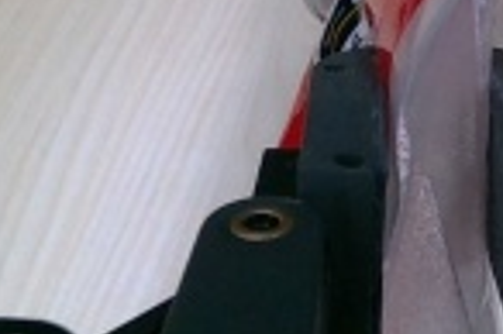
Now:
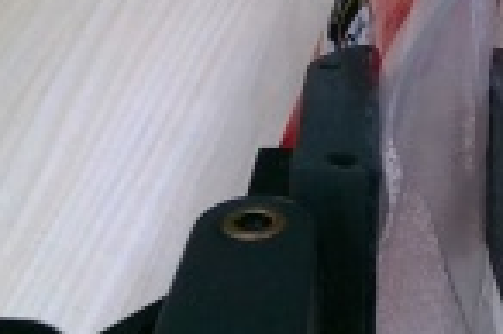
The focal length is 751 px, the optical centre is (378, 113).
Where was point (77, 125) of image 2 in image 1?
[78, 184]
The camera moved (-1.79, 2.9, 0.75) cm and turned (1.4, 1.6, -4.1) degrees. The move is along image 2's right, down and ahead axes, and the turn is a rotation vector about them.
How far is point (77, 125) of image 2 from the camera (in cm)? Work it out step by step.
In image 1: (78, 184)
Lens distortion: small
With the camera's turn undone = (78, 184) rotated by (-1.4, -1.6, 4.1) degrees = (48, 181)
Disparity in y = 181 - 125 = 56 px
Pixels from centre = 181 - 113 = 68 px
Depth = (focal length * move down - pixels from centre * move ahead) / disparity = (751 * 2.9 - 68 * 0.75) / 56 = (2177.9 - 51) / 56 = 2126.9 / 56 = 38.0 cm
